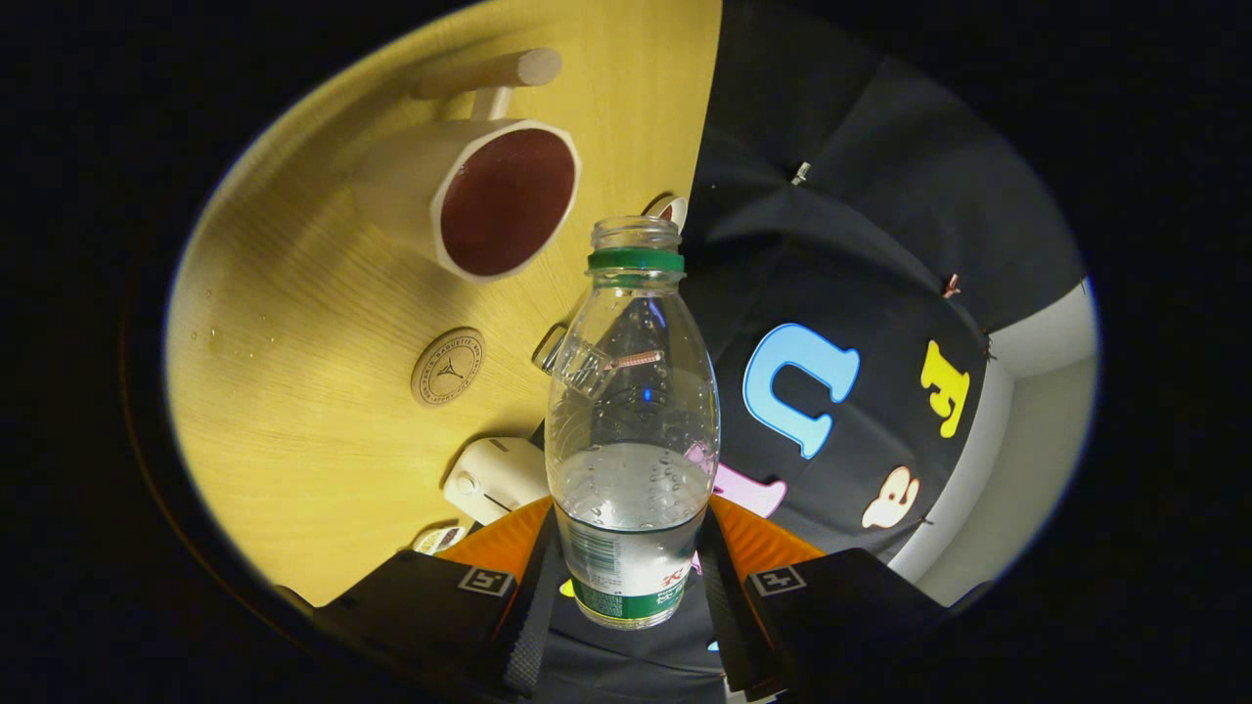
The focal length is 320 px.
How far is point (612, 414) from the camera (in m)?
0.09
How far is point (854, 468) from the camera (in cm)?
68.4
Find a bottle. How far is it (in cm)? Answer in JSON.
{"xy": [632, 426], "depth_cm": 8.9}
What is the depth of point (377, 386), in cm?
19.3
